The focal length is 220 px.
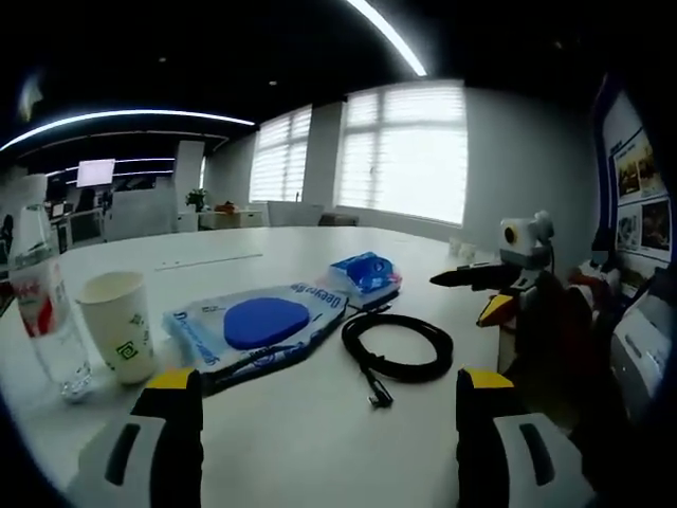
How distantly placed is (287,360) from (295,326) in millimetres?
39

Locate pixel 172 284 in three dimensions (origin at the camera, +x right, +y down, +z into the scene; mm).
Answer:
(-301, 32, 334)

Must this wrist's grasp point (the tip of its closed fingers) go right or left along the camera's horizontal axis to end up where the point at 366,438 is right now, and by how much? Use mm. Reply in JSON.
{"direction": "right", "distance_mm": 22}

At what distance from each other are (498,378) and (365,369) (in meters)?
0.125

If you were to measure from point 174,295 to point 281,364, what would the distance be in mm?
240

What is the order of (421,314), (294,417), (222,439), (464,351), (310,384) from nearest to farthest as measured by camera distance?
(222,439), (294,417), (310,384), (464,351), (421,314)

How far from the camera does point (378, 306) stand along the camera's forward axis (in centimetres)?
33.3

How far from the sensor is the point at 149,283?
0.316 m

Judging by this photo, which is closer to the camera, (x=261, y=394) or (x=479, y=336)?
(x=261, y=394)

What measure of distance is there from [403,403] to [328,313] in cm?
13.4

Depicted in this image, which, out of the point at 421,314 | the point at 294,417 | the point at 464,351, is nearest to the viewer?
the point at 294,417

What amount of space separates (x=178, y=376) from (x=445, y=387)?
19.8 cm

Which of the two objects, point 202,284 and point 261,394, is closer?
point 261,394

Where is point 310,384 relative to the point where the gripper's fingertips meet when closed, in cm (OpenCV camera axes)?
(-1.8, 4.5, 3.8)

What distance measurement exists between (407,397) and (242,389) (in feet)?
0.428

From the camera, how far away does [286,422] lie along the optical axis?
12.1 centimetres

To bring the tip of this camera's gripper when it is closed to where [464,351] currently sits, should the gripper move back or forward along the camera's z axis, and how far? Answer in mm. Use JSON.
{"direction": "forward", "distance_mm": 89}

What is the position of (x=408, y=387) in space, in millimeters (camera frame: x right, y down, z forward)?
(62, 103, 163)

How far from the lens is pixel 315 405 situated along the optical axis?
140 millimetres

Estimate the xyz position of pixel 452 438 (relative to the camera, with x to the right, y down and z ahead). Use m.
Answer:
(0.079, 0.117, 0.103)

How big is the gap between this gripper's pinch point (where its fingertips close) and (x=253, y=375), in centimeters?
8.5

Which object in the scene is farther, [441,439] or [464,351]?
[464,351]

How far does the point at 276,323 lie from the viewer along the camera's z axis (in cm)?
21.2

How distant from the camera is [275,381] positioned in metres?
0.160

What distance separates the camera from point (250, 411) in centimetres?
12.4

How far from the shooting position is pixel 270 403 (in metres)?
0.135

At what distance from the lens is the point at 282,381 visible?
6.36 inches
